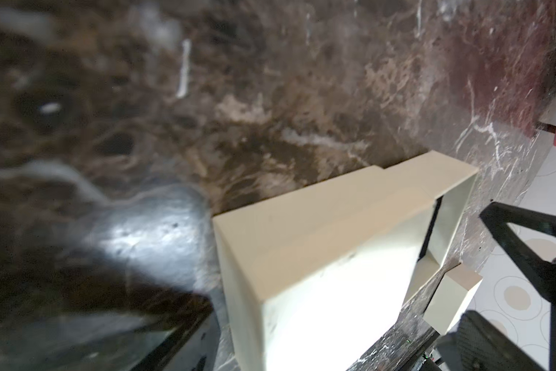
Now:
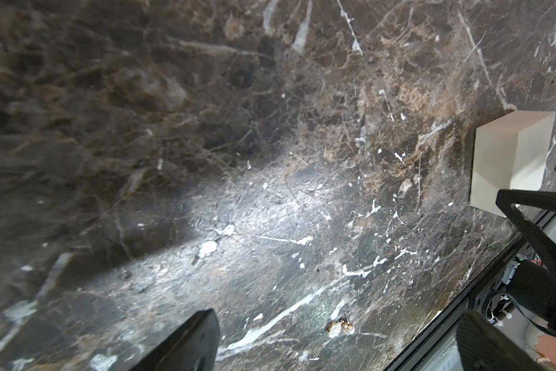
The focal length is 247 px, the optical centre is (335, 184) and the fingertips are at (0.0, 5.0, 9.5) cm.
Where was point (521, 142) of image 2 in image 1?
[467, 296]
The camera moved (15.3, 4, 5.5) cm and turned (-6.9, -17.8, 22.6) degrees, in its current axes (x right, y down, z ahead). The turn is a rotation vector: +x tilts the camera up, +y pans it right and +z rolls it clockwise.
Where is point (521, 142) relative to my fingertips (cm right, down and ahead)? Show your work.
Same point in image 1: (467, 296)
Lens distortion: small
With the camera's turn undone = (467, 296) rotated by (6.9, 17.8, -22.6) degrees = (620, 199)
Shift in x = 620 - 521 = 99 px
Pixels from centre = 620 - 335 = 285 px
Depth = (focal length × move right - pixels from centre × move ahead) / shift = (247 × 15.3 - 285 × 5.5) / 99 = (3779.1 - 1567.5) / 99 = 2211.6 / 99 = 22.3 cm
Right of the camera ≈ 16.9 cm
Down from the camera ≈ -3.5 cm
From the fingertips = (right, down, depth) - fingertips = (16.9, -3.5, 22.3) - (0.0, 5.0, 9.5) = (16.9, -8.5, 12.8) cm
Is that point where the fingertips would close? no
